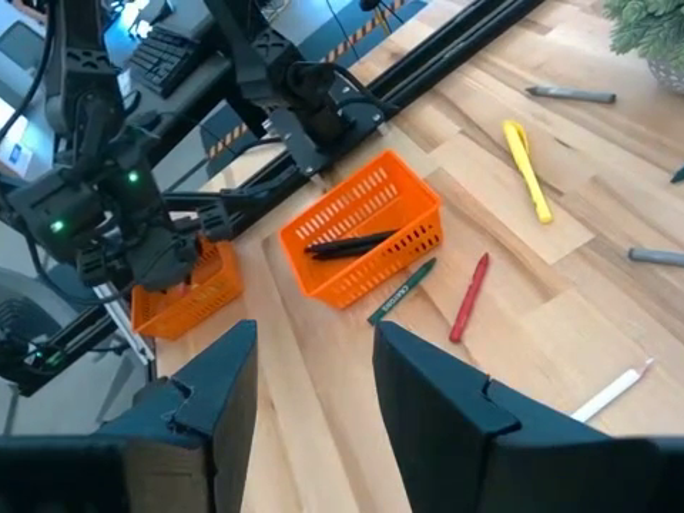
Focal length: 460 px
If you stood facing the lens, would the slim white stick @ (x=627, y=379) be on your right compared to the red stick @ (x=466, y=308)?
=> no
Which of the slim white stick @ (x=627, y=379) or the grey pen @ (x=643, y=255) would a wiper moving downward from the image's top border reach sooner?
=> the grey pen
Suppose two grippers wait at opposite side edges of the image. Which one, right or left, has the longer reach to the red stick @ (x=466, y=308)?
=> left
